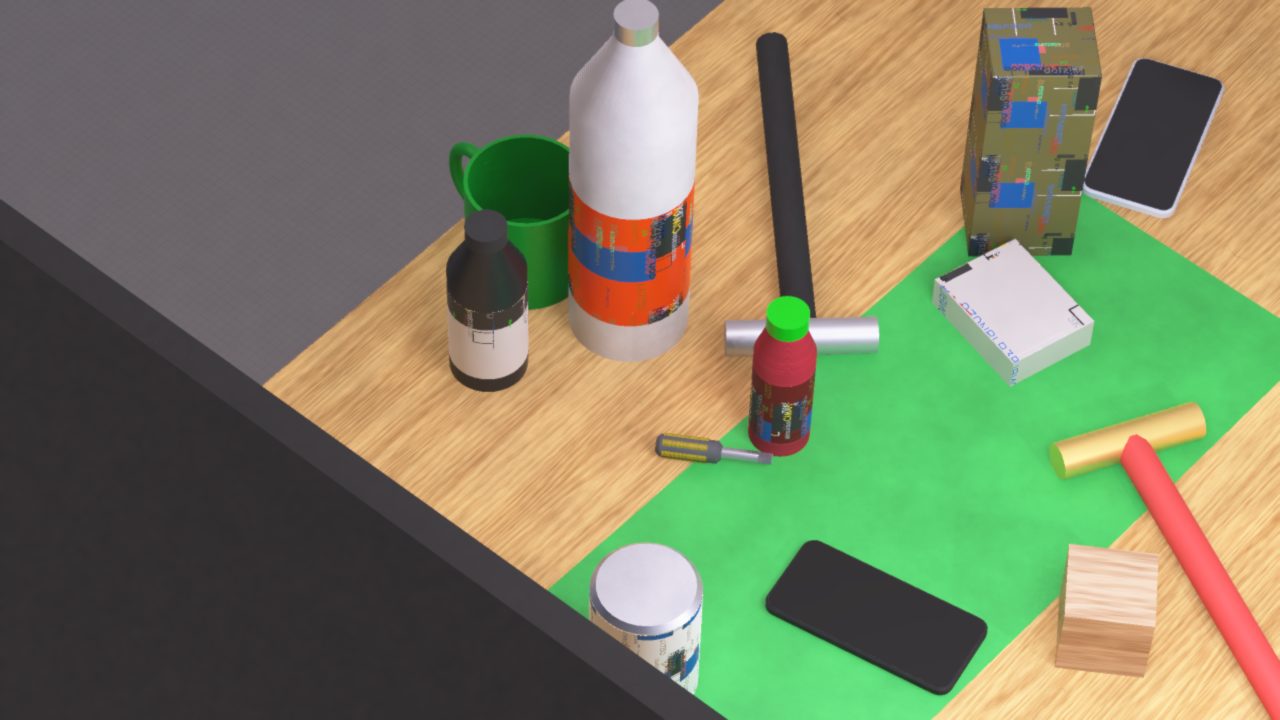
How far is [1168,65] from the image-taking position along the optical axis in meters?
2.769

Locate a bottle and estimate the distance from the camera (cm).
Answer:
(783, 379), 246.1 cm

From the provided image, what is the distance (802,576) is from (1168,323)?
365 mm

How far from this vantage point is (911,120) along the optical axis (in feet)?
8.985

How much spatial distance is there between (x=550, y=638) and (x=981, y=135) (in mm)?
917

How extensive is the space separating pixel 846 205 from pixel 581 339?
9.52 inches

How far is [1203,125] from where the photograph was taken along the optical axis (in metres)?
2.729

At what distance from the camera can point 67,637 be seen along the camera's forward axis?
2.196m

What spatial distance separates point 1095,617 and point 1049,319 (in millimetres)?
288

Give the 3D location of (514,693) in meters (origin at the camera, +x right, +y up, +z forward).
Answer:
(-0.064, -0.170, 1.813)

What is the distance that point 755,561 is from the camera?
246.9cm

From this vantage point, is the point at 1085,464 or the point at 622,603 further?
the point at 1085,464

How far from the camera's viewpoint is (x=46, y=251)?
6.231ft

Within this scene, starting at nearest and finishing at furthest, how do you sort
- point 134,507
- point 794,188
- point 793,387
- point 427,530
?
point 427,530, point 134,507, point 793,387, point 794,188

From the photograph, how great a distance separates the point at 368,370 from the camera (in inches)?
101.23

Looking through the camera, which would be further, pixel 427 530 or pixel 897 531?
pixel 897 531

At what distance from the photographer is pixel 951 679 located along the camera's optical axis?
2.400 m

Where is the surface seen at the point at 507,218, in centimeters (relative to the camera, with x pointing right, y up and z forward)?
(-9.9, 10.6, 265.8)
